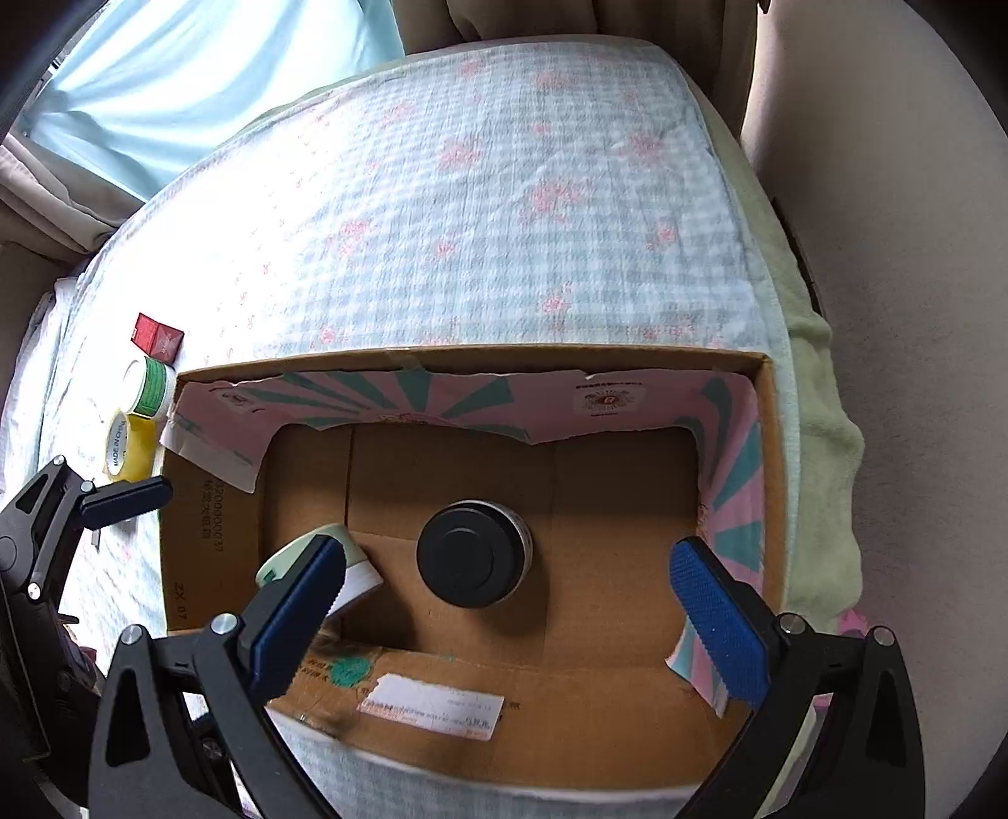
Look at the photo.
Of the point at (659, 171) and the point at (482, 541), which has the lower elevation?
the point at (659, 171)
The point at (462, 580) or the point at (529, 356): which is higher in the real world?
the point at (529, 356)
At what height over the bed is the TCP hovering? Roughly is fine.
9cm
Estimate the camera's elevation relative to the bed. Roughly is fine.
22cm
